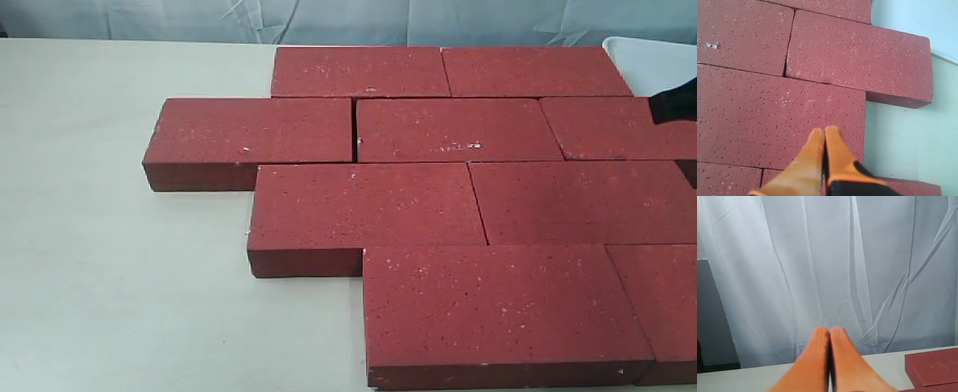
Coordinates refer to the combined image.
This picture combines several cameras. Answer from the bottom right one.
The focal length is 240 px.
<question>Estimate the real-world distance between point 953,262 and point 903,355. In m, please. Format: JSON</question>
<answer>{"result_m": 0.307}</answer>
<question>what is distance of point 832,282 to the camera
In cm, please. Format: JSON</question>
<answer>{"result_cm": 70.1}</answer>
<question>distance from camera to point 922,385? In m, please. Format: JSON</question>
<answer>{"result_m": 0.531}</answer>
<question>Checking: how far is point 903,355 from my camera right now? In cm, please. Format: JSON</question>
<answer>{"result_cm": 71.6}</answer>
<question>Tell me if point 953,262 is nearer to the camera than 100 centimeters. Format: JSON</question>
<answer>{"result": true}</answer>
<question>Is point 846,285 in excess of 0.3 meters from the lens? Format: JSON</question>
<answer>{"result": true}</answer>
